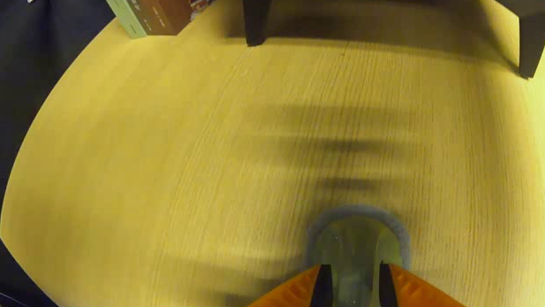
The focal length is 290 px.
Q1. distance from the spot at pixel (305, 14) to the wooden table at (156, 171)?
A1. Close to 271 millimeters.

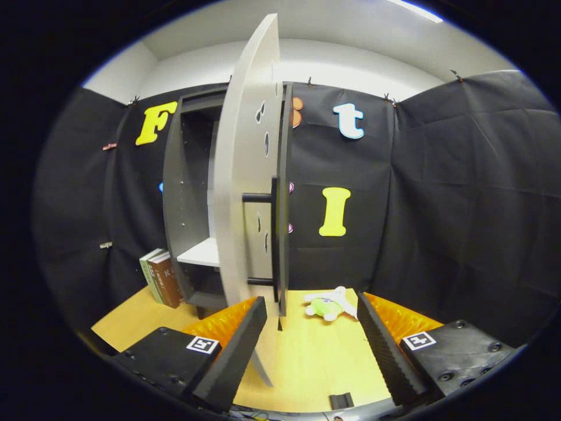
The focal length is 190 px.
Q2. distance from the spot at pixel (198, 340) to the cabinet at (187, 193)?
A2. Close to 649 millimeters.

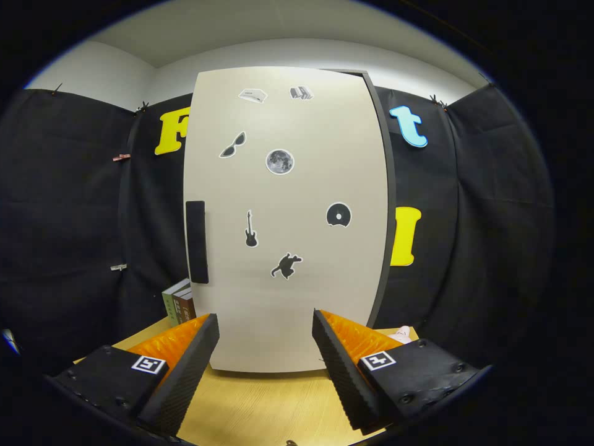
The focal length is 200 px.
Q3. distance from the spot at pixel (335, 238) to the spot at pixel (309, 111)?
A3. Close to 238 millimeters.

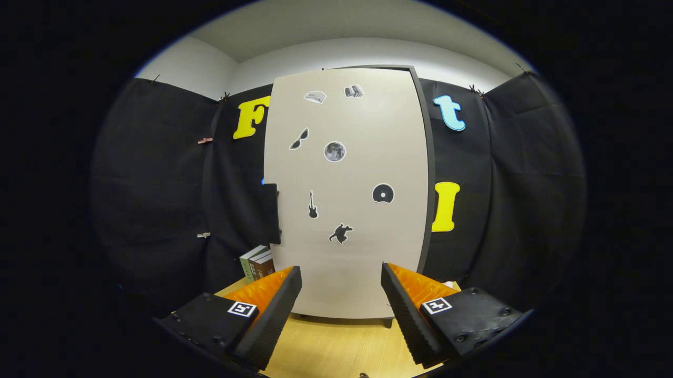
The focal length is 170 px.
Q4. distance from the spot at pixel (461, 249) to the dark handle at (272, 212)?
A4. Close to 891 millimeters.

